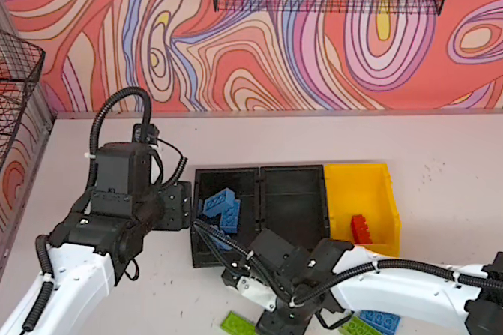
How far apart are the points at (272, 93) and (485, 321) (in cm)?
84.3
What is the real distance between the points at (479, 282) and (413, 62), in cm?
75.2
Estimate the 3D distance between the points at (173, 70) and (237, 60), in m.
0.143
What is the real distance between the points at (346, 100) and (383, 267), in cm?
71.5
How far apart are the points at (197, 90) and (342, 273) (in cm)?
72.3
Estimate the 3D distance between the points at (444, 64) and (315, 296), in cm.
73.6
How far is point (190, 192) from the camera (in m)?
0.783
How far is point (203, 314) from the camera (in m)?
0.932
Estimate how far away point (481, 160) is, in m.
1.164
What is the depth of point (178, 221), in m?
0.764
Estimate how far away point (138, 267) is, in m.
0.681
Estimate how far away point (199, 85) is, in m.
1.226
